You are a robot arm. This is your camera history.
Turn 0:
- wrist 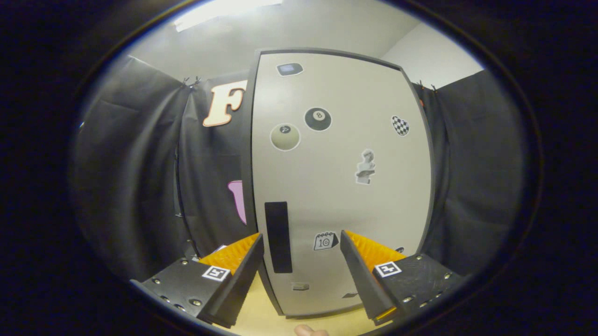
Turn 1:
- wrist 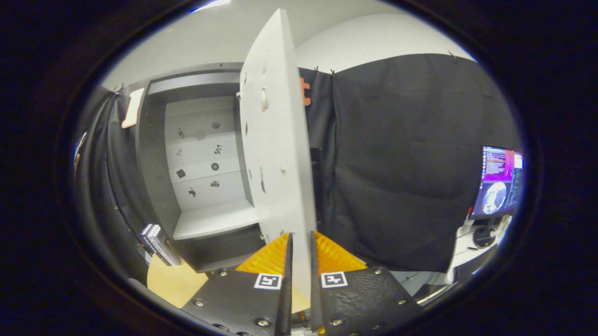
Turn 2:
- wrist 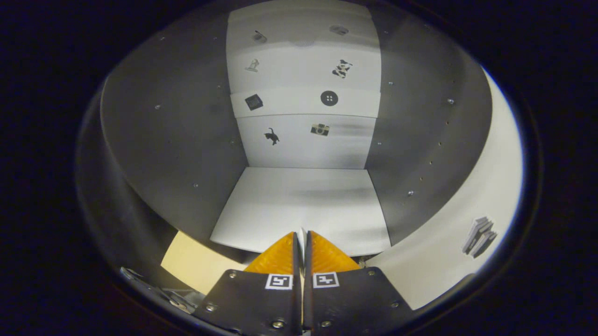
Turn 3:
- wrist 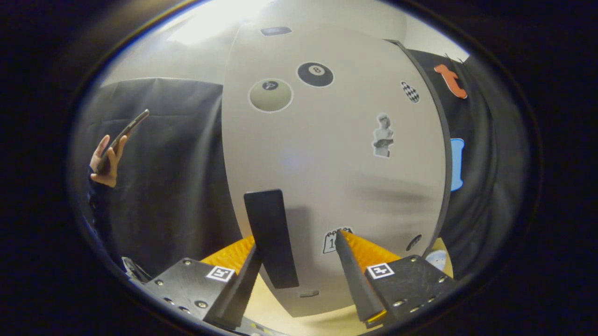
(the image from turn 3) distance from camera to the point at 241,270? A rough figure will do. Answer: 68 mm
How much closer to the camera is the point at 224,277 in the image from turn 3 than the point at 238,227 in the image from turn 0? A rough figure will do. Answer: 608 mm
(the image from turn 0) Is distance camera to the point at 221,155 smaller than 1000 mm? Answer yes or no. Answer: yes
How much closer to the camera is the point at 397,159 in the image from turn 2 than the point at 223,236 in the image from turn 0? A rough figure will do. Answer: 401 mm
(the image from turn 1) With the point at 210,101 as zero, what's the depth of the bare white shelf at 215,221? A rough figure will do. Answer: -122 mm
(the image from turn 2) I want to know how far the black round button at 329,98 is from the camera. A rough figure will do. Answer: 319 mm
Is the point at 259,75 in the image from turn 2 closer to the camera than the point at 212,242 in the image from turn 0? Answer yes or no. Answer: yes
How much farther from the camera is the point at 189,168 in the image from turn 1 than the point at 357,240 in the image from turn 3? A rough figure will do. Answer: 479 mm
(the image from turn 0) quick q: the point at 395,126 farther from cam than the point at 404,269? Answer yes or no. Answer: yes
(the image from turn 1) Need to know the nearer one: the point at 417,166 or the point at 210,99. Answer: the point at 210,99
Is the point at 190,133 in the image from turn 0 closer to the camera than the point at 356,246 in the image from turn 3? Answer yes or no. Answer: no
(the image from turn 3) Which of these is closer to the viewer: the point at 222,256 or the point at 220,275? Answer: the point at 220,275
